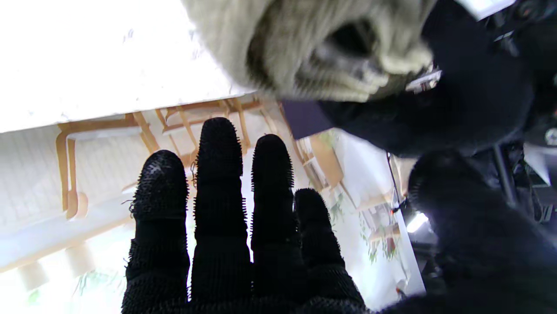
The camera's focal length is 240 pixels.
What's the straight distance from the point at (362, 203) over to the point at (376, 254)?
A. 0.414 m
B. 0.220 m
B.
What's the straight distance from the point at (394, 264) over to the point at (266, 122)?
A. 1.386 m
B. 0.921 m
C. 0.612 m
B.
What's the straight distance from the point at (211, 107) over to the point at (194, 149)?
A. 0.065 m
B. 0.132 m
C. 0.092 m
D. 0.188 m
B.
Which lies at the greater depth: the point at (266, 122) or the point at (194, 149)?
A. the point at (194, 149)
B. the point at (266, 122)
B.
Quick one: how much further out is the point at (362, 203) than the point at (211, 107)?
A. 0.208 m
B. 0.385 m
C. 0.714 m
B.
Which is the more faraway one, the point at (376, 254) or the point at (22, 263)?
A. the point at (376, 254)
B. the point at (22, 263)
A.
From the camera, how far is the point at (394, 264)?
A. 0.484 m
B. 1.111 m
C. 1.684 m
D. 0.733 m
B.
